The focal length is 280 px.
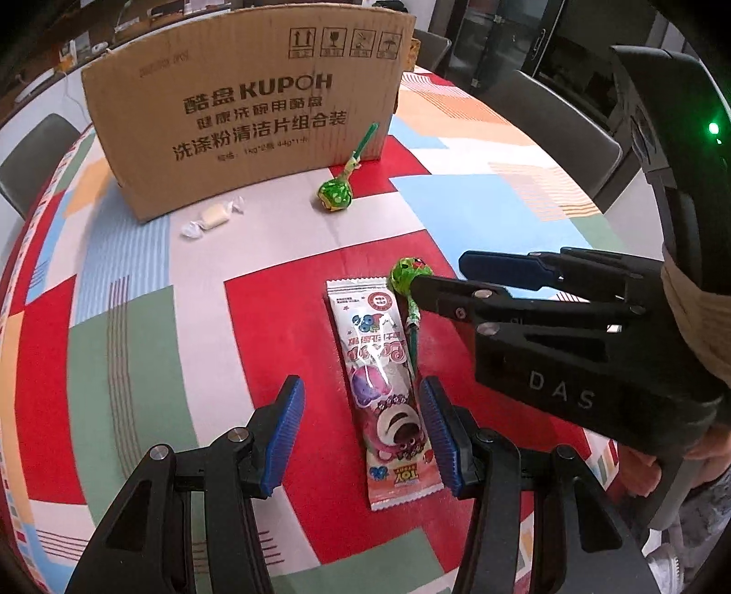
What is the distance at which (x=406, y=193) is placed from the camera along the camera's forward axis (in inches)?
8.97

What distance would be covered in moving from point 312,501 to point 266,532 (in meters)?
0.03

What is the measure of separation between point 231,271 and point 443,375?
14.8 centimetres

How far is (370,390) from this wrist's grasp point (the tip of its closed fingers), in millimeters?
8

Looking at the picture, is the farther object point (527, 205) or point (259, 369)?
point (527, 205)

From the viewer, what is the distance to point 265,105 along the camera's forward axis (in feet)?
0.48

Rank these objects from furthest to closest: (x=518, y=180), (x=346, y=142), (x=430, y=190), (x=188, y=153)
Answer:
(x=518, y=180) → (x=430, y=190) → (x=346, y=142) → (x=188, y=153)

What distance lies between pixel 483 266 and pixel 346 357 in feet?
0.30

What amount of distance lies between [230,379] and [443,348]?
0.408 ft

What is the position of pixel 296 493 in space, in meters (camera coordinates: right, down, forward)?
(-0.033, 0.091, 0.116)

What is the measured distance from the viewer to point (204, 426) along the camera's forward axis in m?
0.12

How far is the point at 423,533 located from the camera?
0.11 m

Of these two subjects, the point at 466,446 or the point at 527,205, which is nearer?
the point at 466,446

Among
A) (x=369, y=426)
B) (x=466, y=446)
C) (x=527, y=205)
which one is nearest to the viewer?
(x=466, y=446)

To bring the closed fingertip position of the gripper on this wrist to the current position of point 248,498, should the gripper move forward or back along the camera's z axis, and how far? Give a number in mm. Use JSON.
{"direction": "back", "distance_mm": 70}

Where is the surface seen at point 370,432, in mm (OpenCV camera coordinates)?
(4, 58, 127)

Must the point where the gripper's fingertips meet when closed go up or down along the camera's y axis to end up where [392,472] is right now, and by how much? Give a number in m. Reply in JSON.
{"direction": "down", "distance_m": 0.044}

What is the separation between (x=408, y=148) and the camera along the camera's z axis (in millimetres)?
269

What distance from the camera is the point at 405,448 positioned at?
125mm

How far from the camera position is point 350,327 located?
15.0 cm

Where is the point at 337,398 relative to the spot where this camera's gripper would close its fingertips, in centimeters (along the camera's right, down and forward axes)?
(-1.3, 1.1, 1.2)

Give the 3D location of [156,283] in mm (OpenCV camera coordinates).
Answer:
(-144, -19, 157)

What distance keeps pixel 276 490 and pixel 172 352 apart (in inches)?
3.88

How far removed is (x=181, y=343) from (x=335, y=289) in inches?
3.94

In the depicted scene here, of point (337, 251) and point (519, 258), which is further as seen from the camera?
point (337, 251)

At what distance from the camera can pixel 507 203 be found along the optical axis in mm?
251

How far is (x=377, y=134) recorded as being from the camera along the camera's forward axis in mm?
213
